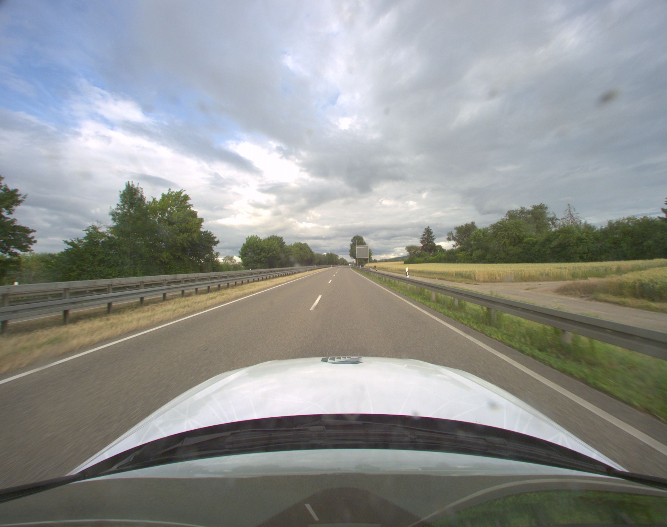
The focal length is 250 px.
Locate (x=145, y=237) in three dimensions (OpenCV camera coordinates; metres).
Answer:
(-20.93, -2.68, 27.11)

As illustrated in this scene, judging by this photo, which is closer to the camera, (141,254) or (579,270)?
(579,270)

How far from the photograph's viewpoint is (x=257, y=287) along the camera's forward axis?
618 inches

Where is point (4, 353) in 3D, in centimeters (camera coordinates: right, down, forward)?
(-605, 164, 452)

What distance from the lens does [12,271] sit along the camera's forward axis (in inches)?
623

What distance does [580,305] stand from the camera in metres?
10.9

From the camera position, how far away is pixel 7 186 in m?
15.1

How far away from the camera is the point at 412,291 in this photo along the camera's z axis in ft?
41.2

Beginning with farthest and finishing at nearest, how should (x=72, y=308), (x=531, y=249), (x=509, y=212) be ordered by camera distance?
(x=509, y=212)
(x=531, y=249)
(x=72, y=308)

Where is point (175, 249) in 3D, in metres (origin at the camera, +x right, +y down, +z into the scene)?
(-19.56, -1.43, 29.92)

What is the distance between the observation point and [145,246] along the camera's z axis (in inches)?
1066

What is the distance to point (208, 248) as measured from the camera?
34.5 m

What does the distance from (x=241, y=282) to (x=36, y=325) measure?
15.4 metres

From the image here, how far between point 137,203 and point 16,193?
8187mm

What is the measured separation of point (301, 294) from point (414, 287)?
20.3ft

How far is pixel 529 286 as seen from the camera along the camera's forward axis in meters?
18.9

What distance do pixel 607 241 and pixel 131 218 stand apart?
58720 millimetres

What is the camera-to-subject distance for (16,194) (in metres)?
15.6

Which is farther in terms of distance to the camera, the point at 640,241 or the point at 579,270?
the point at 640,241

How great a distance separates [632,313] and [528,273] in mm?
14743

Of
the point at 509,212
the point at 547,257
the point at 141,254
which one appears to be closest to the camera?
the point at 141,254

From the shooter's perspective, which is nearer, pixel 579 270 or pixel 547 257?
pixel 579 270

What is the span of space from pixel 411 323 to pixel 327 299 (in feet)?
16.2
